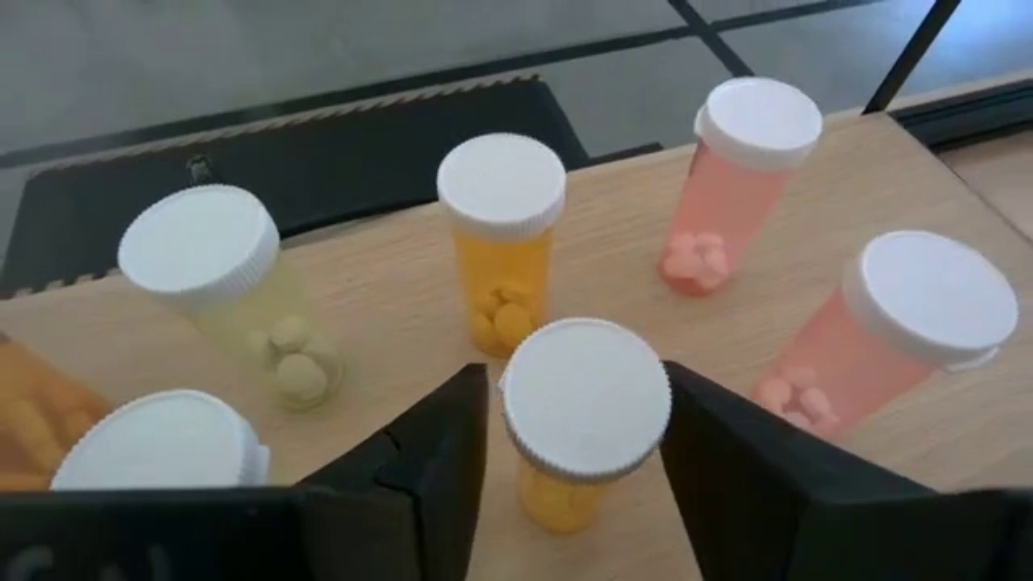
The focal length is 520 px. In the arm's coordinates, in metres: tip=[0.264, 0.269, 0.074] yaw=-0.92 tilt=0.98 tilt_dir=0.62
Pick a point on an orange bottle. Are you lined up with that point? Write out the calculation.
Orange bottle: at (583, 422)
Spot straight below the gripper: (570, 386)
Offset right in the image ≈ -0.001 m
Offset up in the image ≈ -0.018 m
Image right, in the arm's axes = (cos(yaw), sin(yaw)) = (cos(-0.92), sin(-0.92)) = (0.606, -0.796)
Image up, in the arm's axes = (-sin(yaw), cos(yaw)) = (0.796, 0.606)
Move = offset right × image right + offset up × image up = -0.001 × (0.606, -0.796) + (-0.018) × (0.796, 0.606) = (-0.015, -0.010) m
New position = tip + move = (0.264, 0.269) + (-0.015, -0.010) = (0.249, 0.259) m
Length of the move = √((-0.015)² + (-0.010)²) = 0.018 m
Lined up (within 0.02 m)? 0.018 < 0.02, so yes
